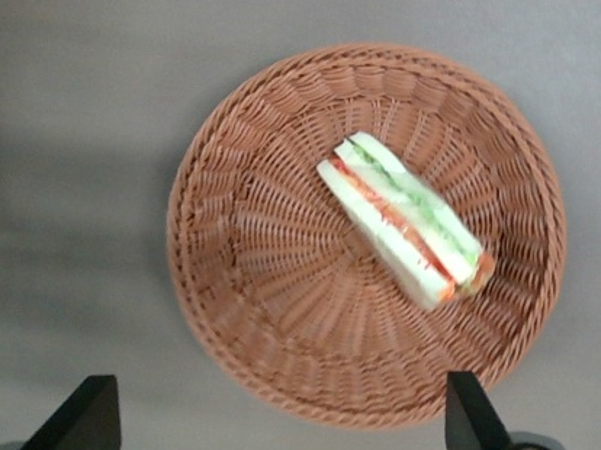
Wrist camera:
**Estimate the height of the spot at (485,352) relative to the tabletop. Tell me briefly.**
Its height is 4.1 cm.

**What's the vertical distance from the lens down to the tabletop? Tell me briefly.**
It's 45.7 cm up.

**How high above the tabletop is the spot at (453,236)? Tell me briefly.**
It's 11.3 cm up.

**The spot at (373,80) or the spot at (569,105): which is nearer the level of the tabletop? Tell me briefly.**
The spot at (569,105) is lower.

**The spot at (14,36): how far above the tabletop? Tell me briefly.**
It's 0.0 cm up.

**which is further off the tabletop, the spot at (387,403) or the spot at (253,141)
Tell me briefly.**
The spot at (387,403) is higher.

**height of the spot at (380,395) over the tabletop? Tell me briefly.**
It's 4.0 cm up.

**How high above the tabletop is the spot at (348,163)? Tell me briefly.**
It's 4.4 cm up.

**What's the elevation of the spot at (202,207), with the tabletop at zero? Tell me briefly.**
Its height is 3.9 cm.

